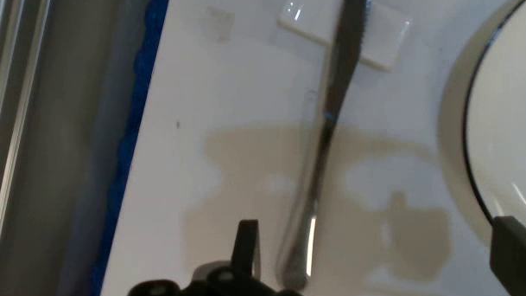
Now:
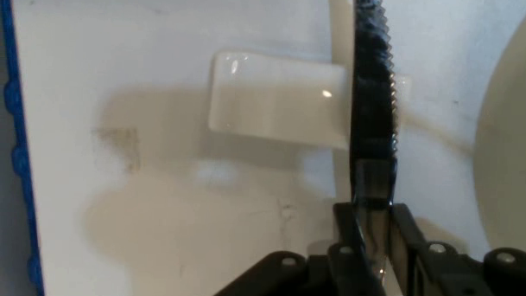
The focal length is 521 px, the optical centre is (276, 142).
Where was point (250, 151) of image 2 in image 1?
[299, 47]
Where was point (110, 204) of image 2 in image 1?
[203, 58]
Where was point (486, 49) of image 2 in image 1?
[471, 19]
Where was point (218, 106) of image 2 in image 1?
[288, 7]
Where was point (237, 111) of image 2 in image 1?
[298, 13]
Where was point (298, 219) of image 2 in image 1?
[317, 101]
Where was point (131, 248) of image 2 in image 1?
[207, 91]
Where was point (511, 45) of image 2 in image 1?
[488, 20]
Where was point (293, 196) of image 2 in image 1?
[318, 84]
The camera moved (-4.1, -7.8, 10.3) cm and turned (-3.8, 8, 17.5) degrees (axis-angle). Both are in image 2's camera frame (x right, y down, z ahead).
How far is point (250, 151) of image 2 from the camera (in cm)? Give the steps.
In image 1: (299, 47)
Lens distortion: small
With the camera's turn undone = (299, 47) rotated by (3.8, -8, -17.5) degrees = (191, 19)
Parallax in y = 19 - 151 = -132 px
Pixels from centre = 19 - 142 = -123 px
Depth = (focal length × move down - pixels from centre × move ahead) / parallax = (521 × (-7.8) - (-123) × 10.3) / (-132) = (-4063.8 - (-1266.9)) / (-132) = -2796.9 / (-132) = 21.2 cm
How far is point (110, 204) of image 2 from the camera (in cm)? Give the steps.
In image 1: (203, 58)
Lens distortion: small
With the camera's turn undone = (203, 58) rotated by (3.8, -8, -17.5) degrees = (98, 58)
Parallax in y = 58 - 204 = -146 px
Pixels from centre = 58 - 142 = -84 px
Depth = (focal length × move down - pixels from centre × move ahead) / parallax = (521 × (-7.8) - (-84) × 10.3) / (-146) = (-4063.8 - (-865.2)) / (-146) = -3198.6 / (-146) = 21.9 cm
